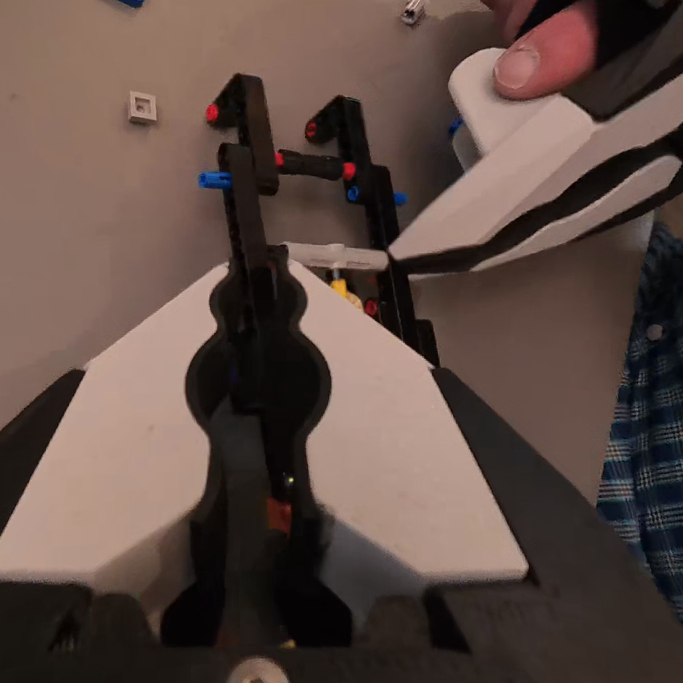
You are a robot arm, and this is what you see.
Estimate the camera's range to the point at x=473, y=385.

The z-distance from the camera to the point at x=473, y=385 is 9.7 inches.

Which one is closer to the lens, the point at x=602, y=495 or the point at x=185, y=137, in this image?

Comparing the point at x=602, y=495 with the point at x=185, y=137, the nearer to the camera is the point at x=185, y=137.

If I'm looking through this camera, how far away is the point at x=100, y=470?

The point at x=100, y=470 sits 2.8 inches from the camera.

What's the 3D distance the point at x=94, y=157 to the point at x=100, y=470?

Between the point at x=94, y=157 and the point at x=100, y=470, the distance is 4.4 inches.

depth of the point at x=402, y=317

In this image, the depth of the point at x=402, y=317 is roughly 7.0 inches.

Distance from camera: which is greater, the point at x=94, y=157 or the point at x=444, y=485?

Measured from the camera, the farther of the point at x=94, y=157 and the point at x=444, y=485 is the point at x=94, y=157.

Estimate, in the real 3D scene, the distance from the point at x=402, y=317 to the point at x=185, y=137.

The point at x=402, y=317 and the point at x=185, y=137 are 3.7 inches apart.

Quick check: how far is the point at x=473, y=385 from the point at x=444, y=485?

A straight line from the point at x=473, y=385 to the point at x=444, y=485 would be 6.8 inches long.

